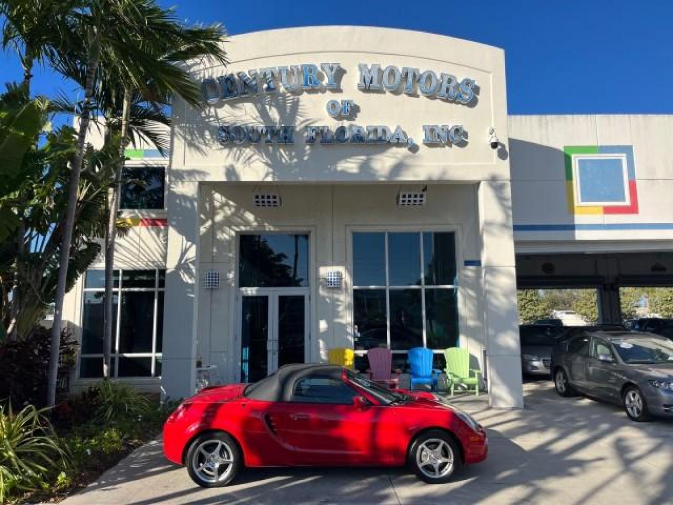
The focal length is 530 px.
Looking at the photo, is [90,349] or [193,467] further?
[90,349]

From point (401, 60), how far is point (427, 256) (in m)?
4.53

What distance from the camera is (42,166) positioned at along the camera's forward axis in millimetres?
7574

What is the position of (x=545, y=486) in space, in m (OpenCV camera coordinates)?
(2.33, 2.60, 5.92)

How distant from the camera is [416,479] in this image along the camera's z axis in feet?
19.9

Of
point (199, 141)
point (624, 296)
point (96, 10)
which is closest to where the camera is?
point (96, 10)

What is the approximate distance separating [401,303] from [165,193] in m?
6.44

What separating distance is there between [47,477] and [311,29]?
9.32 m

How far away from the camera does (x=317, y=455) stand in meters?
5.94

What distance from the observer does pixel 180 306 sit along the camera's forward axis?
402 inches

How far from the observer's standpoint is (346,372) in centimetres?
648

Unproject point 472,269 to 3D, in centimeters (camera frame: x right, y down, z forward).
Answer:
(323, 40, 1262)

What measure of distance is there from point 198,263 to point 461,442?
689 centimetres

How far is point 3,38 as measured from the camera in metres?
7.91

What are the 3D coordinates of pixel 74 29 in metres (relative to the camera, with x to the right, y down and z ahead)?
(-4.06, -3.45, 8.25)

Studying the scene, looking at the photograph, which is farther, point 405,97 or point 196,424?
point 405,97

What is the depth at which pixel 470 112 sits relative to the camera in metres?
11.1

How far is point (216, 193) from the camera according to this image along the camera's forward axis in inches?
499

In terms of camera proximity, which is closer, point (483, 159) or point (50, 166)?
point (50, 166)

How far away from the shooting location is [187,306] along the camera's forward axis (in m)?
10.2

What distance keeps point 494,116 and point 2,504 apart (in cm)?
1028

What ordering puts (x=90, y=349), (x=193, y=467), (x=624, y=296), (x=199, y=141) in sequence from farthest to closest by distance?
(x=624, y=296)
(x=90, y=349)
(x=199, y=141)
(x=193, y=467)

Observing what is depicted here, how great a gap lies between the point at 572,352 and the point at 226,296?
794cm
